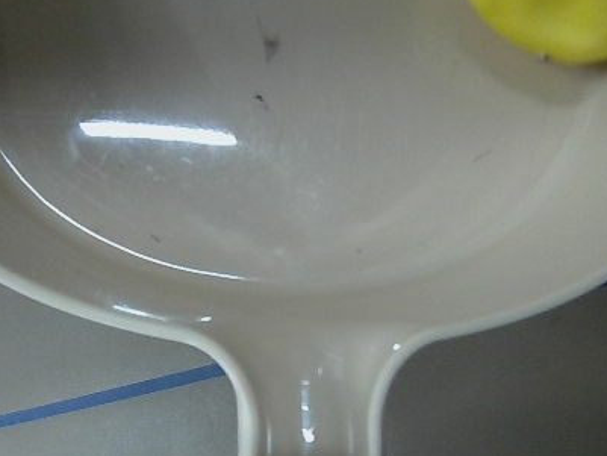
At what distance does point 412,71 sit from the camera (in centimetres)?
20.8

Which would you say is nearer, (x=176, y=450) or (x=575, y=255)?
(x=575, y=255)

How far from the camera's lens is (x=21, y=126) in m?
0.198

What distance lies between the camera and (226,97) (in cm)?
20.3

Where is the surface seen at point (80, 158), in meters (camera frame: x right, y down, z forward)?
(-0.063, -0.020, 0.198)

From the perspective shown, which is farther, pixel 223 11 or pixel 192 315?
pixel 223 11

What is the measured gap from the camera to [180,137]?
7.94 inches

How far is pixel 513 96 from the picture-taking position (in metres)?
0.209

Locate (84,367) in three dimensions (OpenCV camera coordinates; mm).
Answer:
(-147, 93, 458)

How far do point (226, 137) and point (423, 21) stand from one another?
0.214 feet

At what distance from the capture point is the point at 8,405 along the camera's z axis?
481mm

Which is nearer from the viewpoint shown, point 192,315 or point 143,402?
point 192,315

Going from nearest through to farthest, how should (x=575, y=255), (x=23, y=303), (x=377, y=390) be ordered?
(x=377, y=390) < (x=575, y=255) < (x=23, y=303)

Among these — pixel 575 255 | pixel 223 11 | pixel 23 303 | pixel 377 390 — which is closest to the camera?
pixel 377 390

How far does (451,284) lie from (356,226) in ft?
0.104

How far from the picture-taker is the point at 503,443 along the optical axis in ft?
1.419

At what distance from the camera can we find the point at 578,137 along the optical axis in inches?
8.04

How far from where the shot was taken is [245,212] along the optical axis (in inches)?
7.81

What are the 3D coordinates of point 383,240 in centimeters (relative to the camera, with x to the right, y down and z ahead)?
(2.2, 0.3, 19.9)

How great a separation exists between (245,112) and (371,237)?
0.050 meters

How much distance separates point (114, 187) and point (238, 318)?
0.060m

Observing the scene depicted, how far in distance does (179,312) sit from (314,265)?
0.046 m
